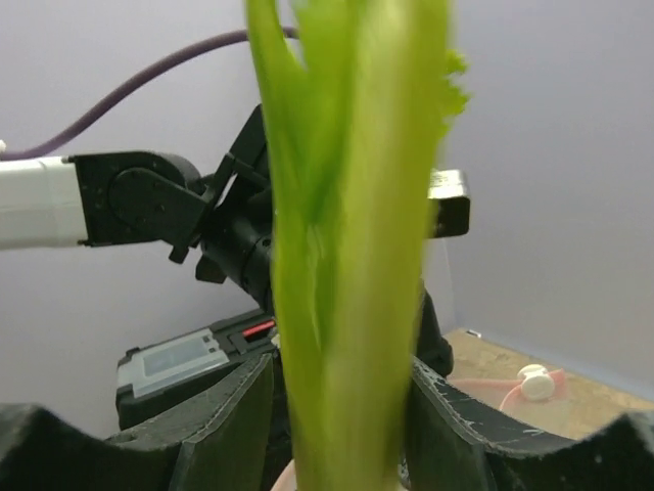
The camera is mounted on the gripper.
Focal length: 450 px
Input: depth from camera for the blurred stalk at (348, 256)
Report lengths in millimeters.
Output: 101 mm
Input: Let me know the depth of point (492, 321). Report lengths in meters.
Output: 0.837 m
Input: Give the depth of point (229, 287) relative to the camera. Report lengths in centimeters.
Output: 72.7 cm
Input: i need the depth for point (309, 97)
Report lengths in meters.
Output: 0.101 m
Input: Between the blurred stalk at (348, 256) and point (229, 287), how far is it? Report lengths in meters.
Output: 0.650 m
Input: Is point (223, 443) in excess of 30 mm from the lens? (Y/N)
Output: Y
